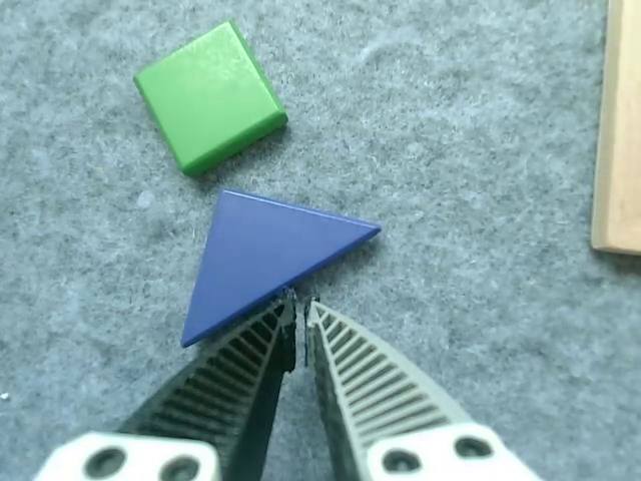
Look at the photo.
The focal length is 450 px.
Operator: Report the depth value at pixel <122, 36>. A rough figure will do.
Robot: ~0.15 meters
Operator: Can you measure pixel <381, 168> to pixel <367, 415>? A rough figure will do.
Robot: ~0.08 meters
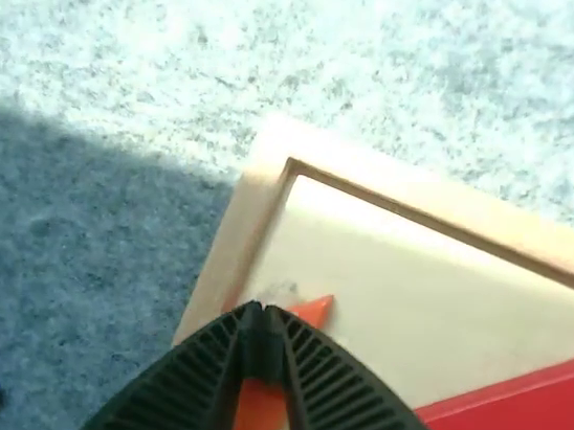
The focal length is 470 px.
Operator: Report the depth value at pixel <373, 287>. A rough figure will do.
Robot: ~0.12 meters
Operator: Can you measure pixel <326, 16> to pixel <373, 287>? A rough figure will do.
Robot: ~0.08 meters
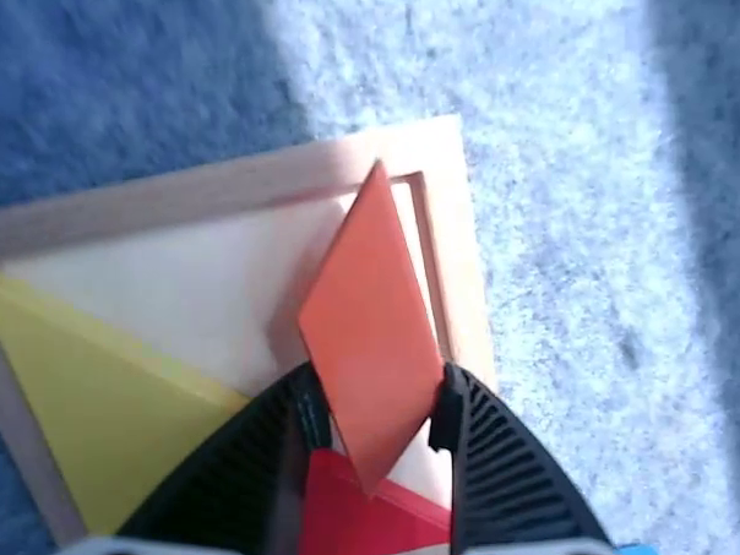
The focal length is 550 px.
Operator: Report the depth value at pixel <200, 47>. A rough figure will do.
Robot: ~0.12 meters
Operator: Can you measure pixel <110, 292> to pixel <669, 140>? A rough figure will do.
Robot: ~0.14 meters
